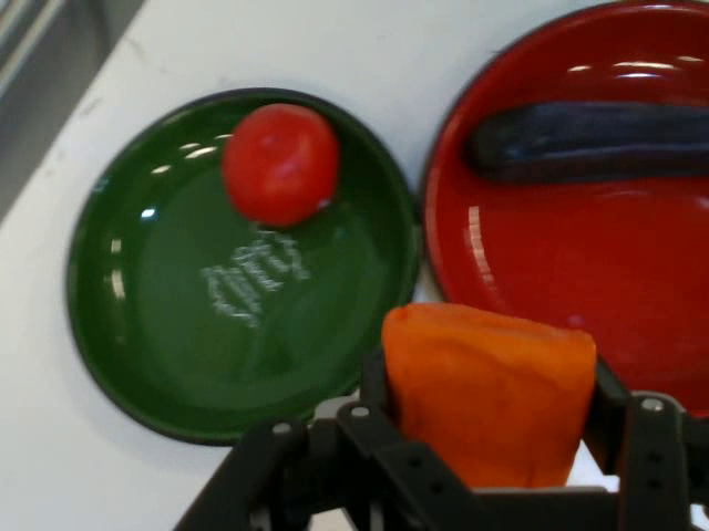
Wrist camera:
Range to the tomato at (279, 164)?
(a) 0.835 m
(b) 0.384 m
(b) 0.384 m
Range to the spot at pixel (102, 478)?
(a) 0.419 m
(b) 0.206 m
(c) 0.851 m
(a) 0.419 m
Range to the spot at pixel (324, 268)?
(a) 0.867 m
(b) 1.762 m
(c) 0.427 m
(c) 0.427 m
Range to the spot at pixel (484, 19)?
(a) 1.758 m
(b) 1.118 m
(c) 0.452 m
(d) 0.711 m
(c) 0.452 m
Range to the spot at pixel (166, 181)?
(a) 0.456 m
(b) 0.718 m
(a) 0.456 m
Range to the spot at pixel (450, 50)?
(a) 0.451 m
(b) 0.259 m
(a) 0.451 m
